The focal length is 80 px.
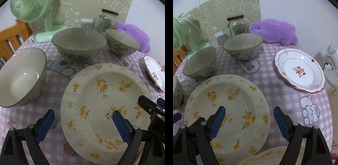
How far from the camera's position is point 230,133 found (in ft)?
0.439

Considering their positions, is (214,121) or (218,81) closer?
(214,121)

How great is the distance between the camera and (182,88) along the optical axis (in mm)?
207

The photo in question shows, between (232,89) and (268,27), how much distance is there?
295mm

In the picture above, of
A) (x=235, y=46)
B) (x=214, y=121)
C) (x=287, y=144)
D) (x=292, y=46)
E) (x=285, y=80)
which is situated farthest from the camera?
(x=292, y=46)

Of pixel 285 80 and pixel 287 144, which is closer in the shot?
pixel 287 144

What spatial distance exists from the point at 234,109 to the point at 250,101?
0.148 feet

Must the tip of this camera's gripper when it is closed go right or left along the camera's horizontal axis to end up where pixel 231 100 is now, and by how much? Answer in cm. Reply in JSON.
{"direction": "left", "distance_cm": 4.6}

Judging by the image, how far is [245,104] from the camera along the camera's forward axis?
15.9cm

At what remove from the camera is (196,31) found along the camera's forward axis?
0.303m

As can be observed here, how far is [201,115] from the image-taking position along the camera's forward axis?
0.477ft

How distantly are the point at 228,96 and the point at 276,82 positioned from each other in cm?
12.7

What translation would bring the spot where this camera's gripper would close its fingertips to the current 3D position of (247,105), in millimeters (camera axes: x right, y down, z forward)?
(-8, 3, 30)

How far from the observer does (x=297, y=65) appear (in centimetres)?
23.3

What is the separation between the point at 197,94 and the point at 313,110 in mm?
301

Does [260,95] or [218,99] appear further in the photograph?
[218,99]

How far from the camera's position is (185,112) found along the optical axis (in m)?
0.127

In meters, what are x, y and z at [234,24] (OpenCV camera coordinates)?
(-0.078, -0.234, 0.242)

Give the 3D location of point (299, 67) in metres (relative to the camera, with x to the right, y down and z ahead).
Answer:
(0.146, -0.051, 0.229)

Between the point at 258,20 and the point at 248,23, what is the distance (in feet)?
0.187

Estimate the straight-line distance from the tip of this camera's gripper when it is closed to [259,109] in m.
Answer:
0.020

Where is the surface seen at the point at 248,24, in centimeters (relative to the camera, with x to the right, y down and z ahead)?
(-3.0, -30.5, 32.7)

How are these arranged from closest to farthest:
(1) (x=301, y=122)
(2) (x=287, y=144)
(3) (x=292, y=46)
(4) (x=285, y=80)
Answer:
(2) (x=287, y=144) → (1) (x=301, y=122) → (4) (x=285, y=80) → (3) (x=292, y=46)

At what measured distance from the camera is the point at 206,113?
0.503 feet

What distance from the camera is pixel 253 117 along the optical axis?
0.443 ft

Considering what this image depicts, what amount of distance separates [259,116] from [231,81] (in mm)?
98

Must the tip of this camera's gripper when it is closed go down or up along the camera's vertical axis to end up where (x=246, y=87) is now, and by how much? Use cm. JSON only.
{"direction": "up", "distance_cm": 3.3}
